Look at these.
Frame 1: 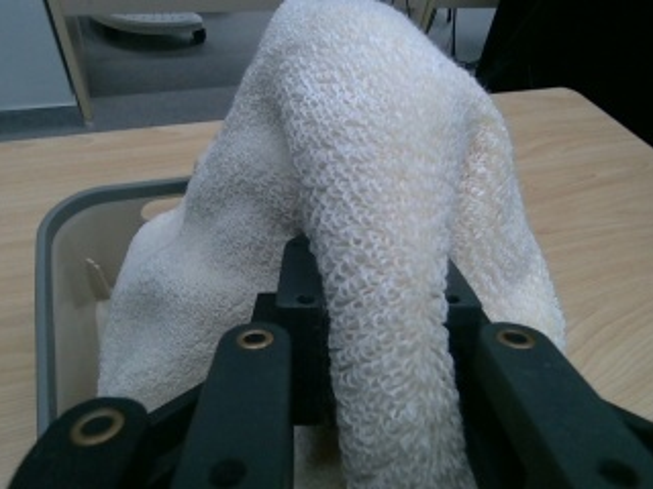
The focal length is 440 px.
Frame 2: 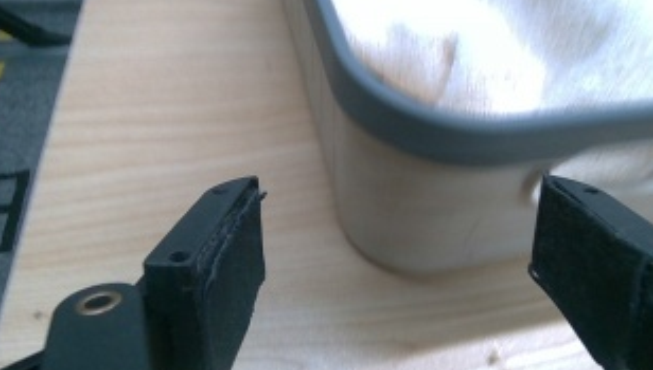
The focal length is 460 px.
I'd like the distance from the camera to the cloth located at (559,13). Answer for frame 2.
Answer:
Around 0.164 m.
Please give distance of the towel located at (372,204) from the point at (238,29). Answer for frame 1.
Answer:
Roughly 2.130 m.
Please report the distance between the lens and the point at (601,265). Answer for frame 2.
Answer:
I'd say 0.077 m.
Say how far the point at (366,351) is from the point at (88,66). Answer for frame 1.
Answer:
I'd say 1.882 m.
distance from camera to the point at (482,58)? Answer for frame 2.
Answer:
It's roughly 0.162 m from the lens.
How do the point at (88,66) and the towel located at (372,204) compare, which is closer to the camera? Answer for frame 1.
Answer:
The towel located at (372,204).
